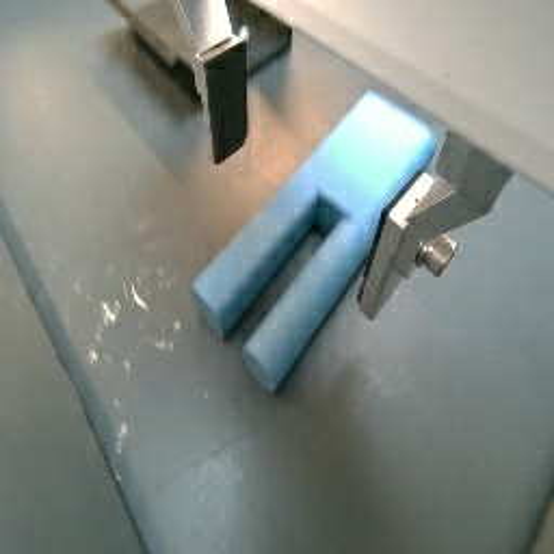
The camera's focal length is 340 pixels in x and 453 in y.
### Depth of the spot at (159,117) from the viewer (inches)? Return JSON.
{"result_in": 9}

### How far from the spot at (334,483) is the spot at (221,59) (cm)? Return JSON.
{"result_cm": 14}

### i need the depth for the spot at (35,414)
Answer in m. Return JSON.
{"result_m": 0.13}

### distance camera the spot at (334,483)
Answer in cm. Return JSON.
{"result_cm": 14}

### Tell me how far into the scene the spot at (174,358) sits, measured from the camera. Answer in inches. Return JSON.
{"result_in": 6}

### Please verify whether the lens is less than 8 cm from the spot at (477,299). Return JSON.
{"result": false}

